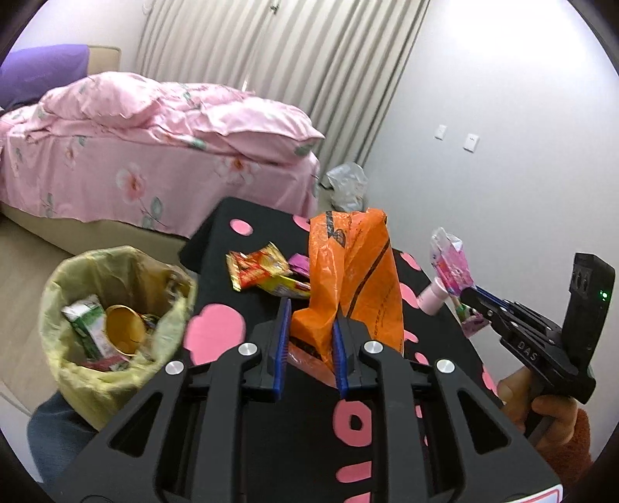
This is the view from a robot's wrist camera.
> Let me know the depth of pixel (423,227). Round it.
about 119 cm
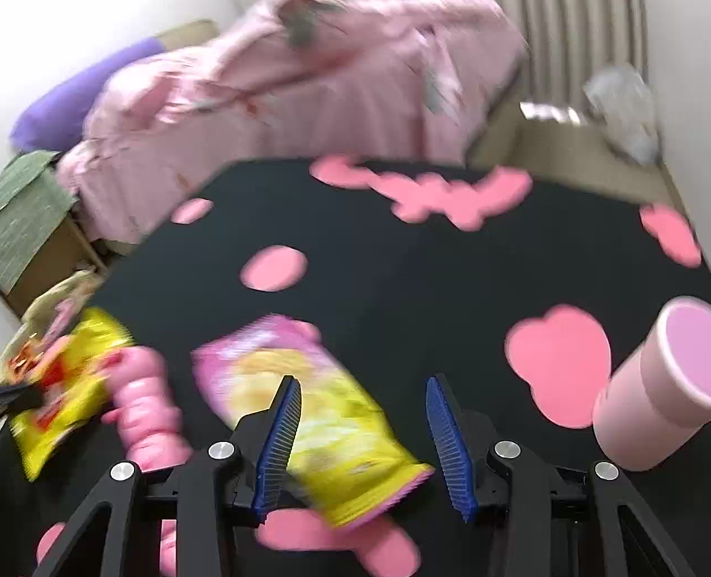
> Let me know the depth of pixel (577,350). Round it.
about 16 cm
